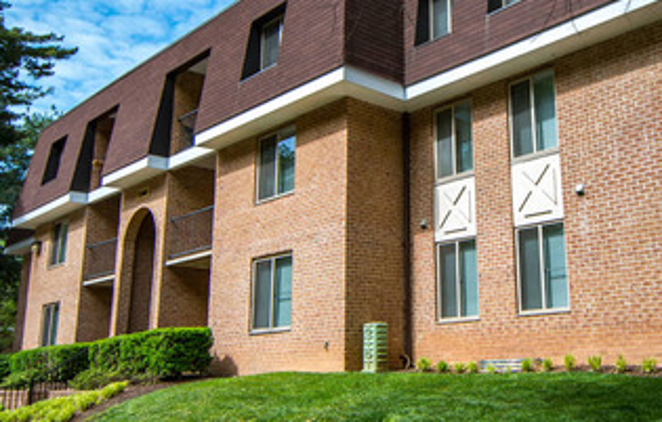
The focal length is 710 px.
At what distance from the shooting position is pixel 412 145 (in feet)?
48.1

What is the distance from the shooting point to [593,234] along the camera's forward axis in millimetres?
10809

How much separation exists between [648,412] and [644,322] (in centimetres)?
350

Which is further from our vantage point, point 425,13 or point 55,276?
point 55,276

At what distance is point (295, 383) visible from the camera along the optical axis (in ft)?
37.7

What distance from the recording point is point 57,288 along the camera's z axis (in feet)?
80.7

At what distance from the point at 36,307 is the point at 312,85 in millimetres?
16224

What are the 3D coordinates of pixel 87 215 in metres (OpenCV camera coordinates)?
(-7.35, 0.09, 23.57)

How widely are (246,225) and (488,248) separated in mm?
6018

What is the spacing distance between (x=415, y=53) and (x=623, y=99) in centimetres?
469

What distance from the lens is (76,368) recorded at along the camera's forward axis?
17.9m

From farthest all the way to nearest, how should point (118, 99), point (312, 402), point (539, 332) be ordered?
point (118, 99) → point (539, 332) → point (312, 402)

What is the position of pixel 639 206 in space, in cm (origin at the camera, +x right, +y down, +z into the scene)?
(473, -6, 1020)

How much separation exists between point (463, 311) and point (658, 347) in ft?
12.9

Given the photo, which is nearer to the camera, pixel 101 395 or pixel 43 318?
pixel 101 395

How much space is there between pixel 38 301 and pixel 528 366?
19543 mm

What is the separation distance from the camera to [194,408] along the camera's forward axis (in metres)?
10.3

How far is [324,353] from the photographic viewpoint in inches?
530

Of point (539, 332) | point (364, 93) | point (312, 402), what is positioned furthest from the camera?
point (364, 93)

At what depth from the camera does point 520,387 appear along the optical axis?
8.81 m

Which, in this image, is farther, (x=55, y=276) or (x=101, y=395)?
(x=55, y=276)

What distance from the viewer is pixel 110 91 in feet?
76.9

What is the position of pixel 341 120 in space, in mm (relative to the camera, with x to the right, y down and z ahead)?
(261, -1802, 14118)
